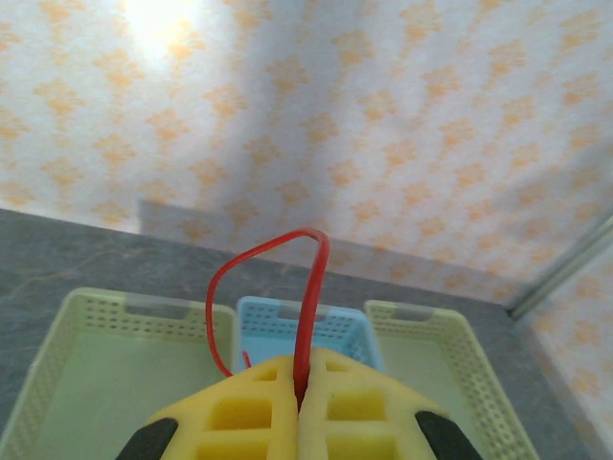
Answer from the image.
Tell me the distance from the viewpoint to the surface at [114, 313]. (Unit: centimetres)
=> 48.9 cm or so.
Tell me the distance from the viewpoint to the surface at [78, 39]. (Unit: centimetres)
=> 46.3 cm or so.
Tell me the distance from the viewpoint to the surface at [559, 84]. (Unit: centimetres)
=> 56.0 cm or so.
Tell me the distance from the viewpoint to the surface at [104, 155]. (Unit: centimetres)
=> 56.9 cm or so.
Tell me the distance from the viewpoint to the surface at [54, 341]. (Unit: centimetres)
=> 41.6 cm or so.
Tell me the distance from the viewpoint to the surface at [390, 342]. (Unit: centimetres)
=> 68.4 cm or so.
